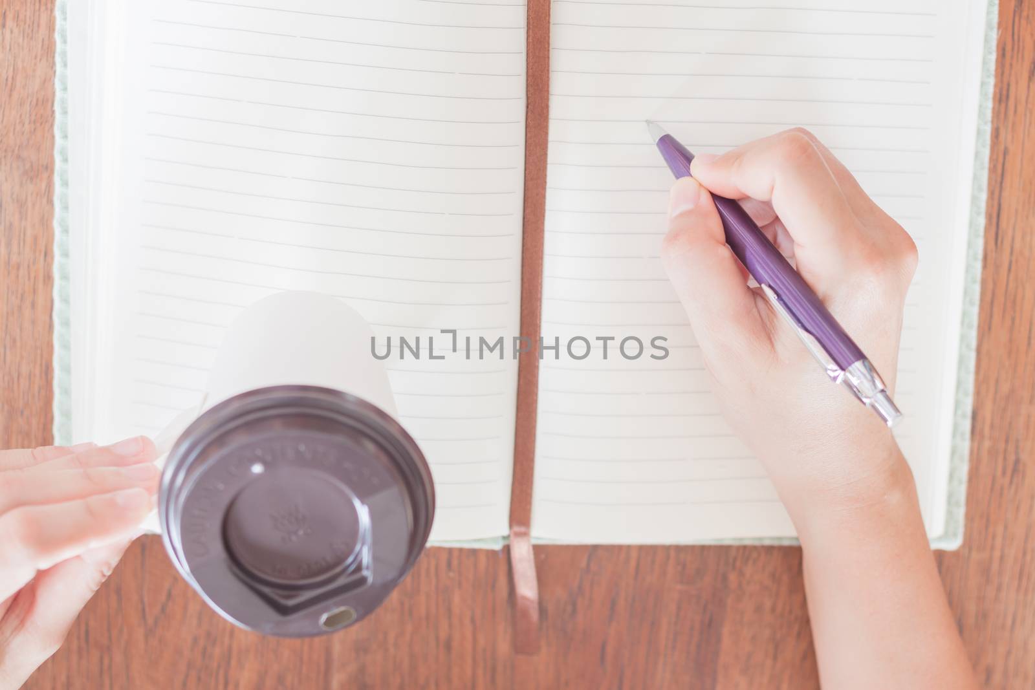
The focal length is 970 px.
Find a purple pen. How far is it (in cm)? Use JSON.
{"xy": [790, 294], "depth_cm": 34.0}
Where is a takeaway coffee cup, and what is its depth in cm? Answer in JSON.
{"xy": [295, 476], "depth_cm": 28.5}
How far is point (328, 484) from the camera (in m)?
0.287
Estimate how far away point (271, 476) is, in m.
0.284
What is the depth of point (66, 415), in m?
0.407
